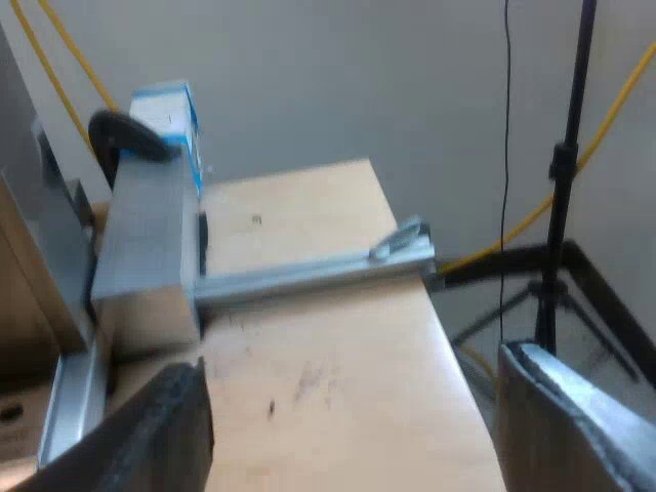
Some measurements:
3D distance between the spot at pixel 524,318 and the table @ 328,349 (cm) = 100.9
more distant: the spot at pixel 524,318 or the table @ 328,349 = spot at pixel 524,318
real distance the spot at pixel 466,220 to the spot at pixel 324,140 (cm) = 42.4
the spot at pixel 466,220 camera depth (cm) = 153.6
